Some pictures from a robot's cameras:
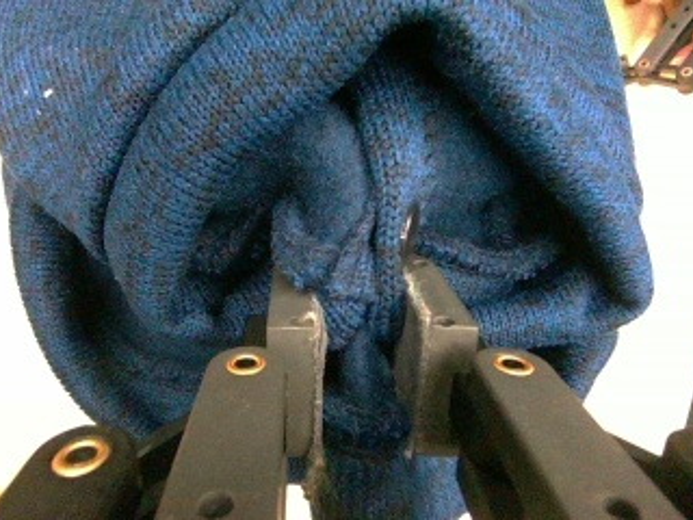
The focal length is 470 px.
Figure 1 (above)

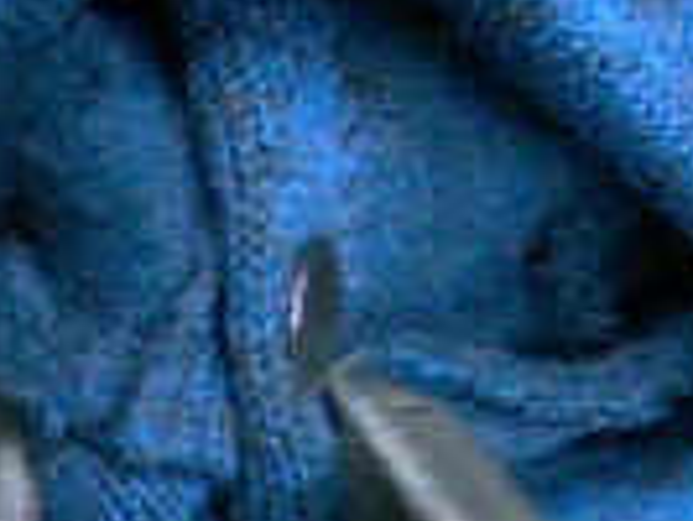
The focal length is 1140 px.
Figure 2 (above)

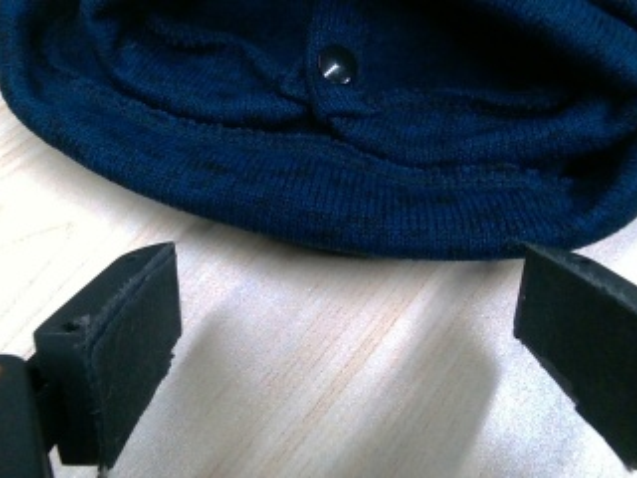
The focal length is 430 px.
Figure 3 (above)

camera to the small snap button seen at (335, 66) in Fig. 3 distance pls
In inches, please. 5.0 inches
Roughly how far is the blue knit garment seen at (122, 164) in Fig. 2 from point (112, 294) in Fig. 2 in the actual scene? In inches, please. 0.4 inches
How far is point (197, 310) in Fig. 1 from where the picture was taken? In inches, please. 3.7 inches
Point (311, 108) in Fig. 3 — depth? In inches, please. 4.9 inches
